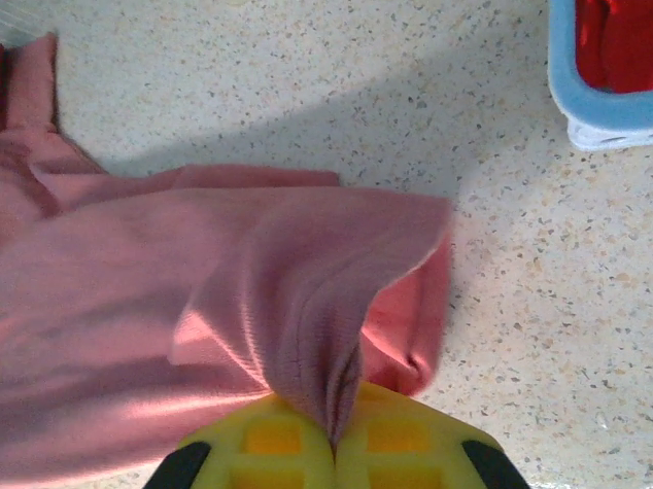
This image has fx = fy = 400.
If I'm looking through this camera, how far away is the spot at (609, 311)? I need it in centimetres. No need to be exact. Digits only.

17

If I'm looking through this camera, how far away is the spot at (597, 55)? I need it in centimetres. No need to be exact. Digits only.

11

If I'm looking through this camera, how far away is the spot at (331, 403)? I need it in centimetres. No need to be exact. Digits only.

8

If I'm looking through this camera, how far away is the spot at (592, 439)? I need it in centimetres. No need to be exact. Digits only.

17

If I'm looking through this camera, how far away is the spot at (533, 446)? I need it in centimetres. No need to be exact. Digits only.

18

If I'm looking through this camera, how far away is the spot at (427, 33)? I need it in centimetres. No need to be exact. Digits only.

21

